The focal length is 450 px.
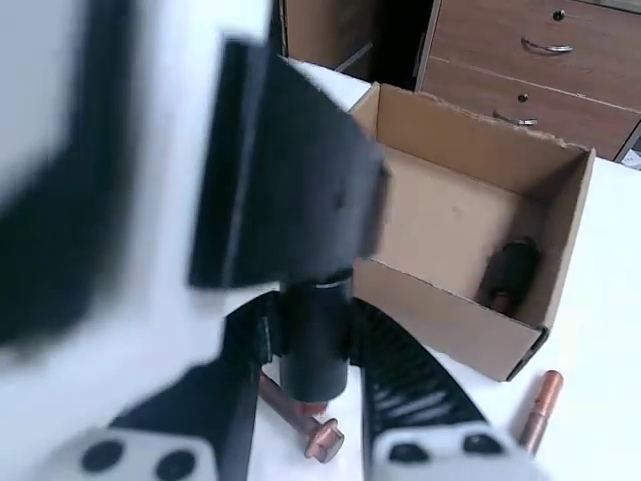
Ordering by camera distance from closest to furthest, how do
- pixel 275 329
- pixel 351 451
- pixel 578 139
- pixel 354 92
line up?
pixel 275 329, pixel 351 451, pixel 354 92, pixel 578 139

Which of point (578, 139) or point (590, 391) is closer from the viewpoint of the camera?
point (590, 391)

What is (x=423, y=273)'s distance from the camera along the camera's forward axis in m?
0.28

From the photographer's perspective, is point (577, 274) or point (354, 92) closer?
point (577, 274)

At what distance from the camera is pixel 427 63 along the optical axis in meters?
1.08

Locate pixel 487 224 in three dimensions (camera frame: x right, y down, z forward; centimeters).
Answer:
(10.6, -1.1, 30.6)

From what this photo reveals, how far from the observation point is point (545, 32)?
3.096ft

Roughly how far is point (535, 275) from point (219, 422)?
0.716 ft

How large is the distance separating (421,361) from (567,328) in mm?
194

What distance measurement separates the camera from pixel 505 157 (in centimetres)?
31.7

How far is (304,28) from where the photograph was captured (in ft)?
3.41

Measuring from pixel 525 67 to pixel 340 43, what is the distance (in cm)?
46.9

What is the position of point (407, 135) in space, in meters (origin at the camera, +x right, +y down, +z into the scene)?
(0.059, -0.080, 0.346)

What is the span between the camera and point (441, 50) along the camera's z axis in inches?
41.32

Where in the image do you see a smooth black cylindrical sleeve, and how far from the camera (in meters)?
[313, 365], 0.128 meters

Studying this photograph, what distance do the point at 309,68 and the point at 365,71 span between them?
101.6cm

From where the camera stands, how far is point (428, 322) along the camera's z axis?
0.23 meters

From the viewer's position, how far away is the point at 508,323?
7.93 inches
